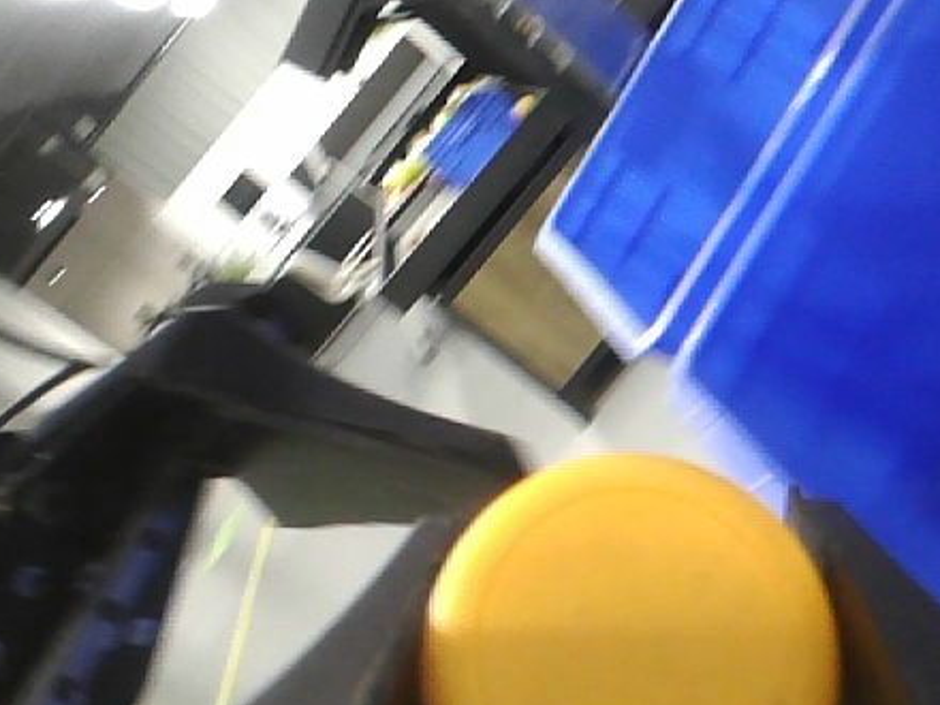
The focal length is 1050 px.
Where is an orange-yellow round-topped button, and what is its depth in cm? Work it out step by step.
Pixel: (631, 663)
Edges: (426, 646), (838, 646)
Apparent size = 838 − 426 = 412 px
Actual size ≈ 3.6 cm
Depth = focal length × actual size / apparent size = 1050 × 3.6 / 412 = 9.2 cm
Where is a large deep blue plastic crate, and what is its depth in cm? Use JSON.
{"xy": [680, 161], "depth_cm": 97.3}
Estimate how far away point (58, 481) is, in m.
0.186
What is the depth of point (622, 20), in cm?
95.4
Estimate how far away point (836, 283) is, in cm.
53.9
